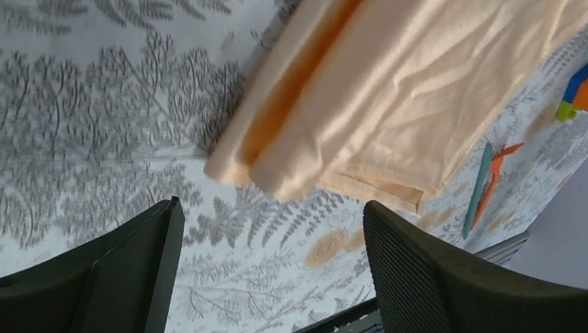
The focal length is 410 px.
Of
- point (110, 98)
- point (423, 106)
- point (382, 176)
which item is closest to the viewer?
point (110, 98)

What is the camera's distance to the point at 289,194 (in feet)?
0.555

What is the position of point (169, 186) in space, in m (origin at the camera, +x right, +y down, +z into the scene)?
(-0.055, 0.009, 0.177)

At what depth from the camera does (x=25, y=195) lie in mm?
139

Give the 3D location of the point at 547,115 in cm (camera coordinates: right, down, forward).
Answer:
(27.1, -5.5, 44.4)

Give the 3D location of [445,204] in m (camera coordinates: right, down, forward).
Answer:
(0.153, 0.038, 0.420)

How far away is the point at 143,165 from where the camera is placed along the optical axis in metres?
0.162

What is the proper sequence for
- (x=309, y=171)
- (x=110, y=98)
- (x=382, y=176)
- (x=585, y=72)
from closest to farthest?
(x=110, y=98) < (x=309, y=171) < (x=382, y=176) < (x=585, y=72)

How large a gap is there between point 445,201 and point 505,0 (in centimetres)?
21.7

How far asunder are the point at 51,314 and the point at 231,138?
0.114 metres

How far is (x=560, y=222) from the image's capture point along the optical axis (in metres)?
0.819

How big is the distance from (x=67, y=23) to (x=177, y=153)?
0.068 meters

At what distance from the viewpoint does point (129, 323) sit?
0.317 ft

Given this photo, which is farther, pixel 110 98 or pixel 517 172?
pixel 517 172

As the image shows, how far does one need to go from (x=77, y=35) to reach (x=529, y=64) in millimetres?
324

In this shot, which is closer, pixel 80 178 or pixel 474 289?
pixel 474 289

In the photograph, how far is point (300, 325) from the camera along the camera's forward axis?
38.2 cm

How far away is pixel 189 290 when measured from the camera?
0.779ft

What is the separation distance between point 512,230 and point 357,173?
0.578 metres

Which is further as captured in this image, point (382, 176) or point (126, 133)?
point (382, 176)

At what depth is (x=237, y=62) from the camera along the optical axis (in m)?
0.159

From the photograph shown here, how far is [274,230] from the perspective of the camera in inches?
9.93
